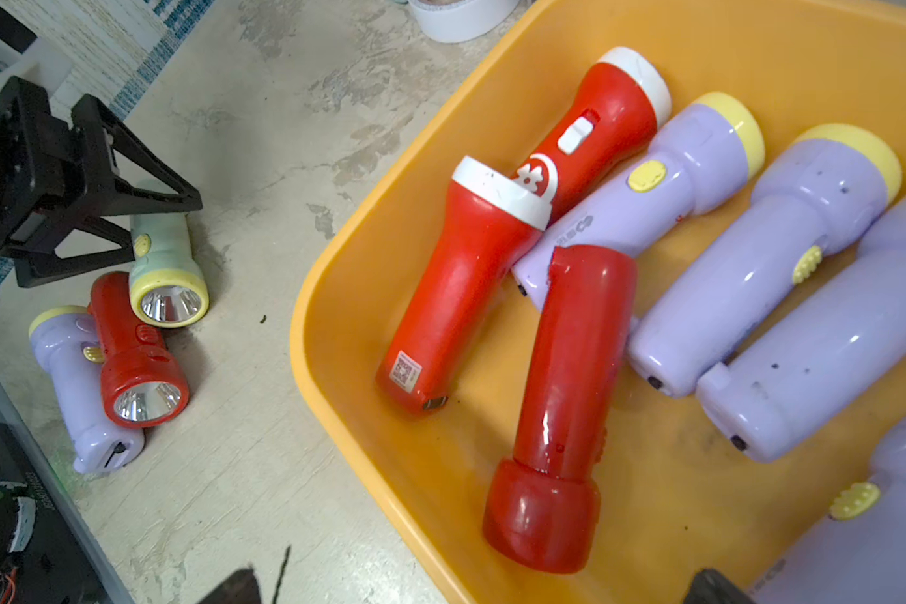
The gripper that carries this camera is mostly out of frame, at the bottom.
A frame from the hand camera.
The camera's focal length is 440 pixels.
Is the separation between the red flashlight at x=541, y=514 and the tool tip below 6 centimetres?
Nope.
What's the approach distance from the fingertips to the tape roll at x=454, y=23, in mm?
The tape roll at x=454, y=23: 329 millimetres.
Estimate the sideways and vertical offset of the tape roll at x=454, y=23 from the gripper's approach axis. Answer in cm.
To center the tape roll at x=454, y=23 on the tool axis, the gripper moves 2 centimetres left and 15 centimetres up.
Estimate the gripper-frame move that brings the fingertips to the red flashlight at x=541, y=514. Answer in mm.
Measured from the fingertips in the tool frame, the red flashlight at x=541, y=514 lies 25 millimetres right, 41 millimetres down and 65 millimetres forward.
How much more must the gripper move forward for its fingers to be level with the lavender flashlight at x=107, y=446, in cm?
17 centimetres or so.
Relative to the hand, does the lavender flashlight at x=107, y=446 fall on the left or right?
Left, judging by the image.
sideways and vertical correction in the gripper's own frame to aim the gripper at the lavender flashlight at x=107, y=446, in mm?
The gripper should go 243 millimetres left and 92 millimetres down.
